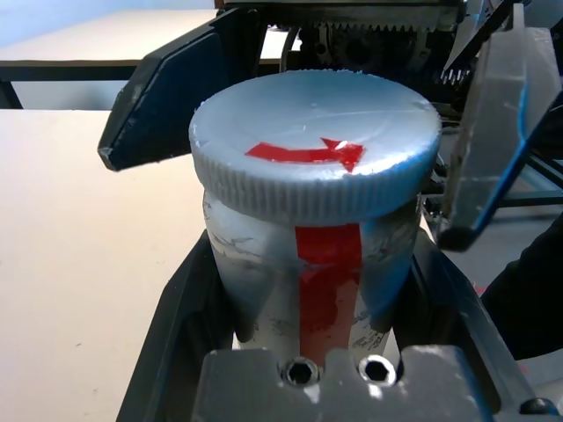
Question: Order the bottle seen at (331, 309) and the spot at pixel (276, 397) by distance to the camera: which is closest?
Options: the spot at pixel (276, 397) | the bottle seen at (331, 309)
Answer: the spot at pixel (276, 397)

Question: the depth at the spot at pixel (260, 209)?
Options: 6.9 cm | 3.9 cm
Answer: 6.9 cm

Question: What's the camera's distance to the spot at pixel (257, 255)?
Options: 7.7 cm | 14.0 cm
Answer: 7.7 cm

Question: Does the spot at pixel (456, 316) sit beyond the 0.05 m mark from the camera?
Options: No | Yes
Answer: Yes

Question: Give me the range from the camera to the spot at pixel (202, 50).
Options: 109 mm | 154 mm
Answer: 109 mm

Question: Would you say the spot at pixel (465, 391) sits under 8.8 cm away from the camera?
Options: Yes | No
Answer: Yes

